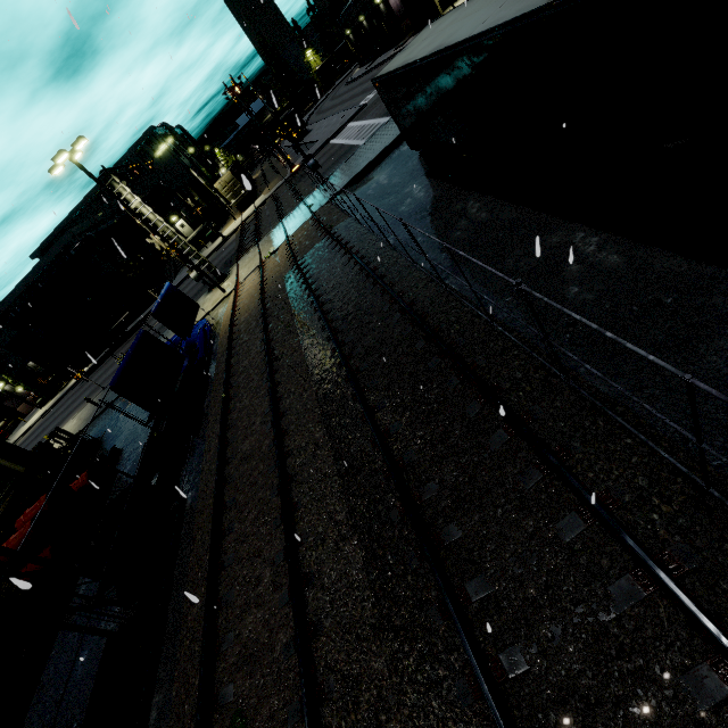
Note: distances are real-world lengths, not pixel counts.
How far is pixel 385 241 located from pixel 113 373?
31.0 metres

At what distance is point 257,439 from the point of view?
32.4 feet

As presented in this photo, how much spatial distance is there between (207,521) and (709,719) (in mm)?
9067

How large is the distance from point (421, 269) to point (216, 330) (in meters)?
13.6

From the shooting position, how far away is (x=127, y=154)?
60.6 meters

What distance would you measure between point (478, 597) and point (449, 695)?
1031mm

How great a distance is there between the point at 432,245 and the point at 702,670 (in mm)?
9904

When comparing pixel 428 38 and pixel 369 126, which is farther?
pixel 369 126

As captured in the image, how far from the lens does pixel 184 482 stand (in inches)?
445

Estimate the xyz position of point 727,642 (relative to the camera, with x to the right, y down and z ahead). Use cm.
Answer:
(298, 228, 298)

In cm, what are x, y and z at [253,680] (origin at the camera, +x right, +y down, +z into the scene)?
(-171, 490, 562)

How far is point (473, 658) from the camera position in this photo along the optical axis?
3941 millimetres

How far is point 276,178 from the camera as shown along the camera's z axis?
44.2 meters

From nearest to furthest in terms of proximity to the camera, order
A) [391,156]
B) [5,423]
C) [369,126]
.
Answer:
1. [391,156]
2. [369,126]
3. [5,423]

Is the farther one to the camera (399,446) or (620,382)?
(399,446)

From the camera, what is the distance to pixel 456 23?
30.5 feet

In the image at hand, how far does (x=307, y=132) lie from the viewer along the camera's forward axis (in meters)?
56.8

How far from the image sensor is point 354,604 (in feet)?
17.9

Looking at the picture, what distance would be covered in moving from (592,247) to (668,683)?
6945 millimetres

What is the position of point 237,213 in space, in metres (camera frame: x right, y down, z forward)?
(-17.30, -20.56, 49.66)

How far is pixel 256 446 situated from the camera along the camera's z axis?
9719 mm

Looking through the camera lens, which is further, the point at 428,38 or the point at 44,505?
the point at 428,38

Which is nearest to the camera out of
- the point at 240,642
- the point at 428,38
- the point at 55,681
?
the point at 240,642
